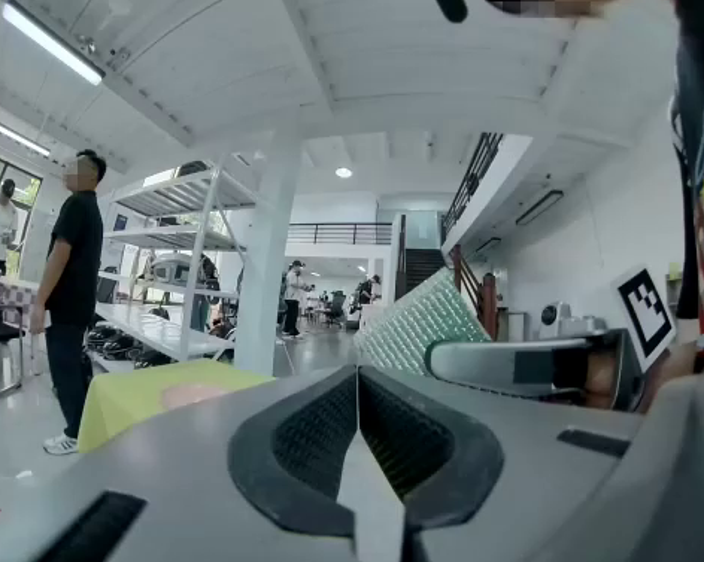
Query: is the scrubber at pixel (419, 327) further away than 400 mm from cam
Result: Nope.
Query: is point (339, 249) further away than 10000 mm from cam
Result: Nope.
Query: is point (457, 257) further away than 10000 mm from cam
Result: Nope.
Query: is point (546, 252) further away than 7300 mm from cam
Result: Nope.
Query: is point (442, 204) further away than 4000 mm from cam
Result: Yep.
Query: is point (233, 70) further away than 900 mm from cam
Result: Yep.
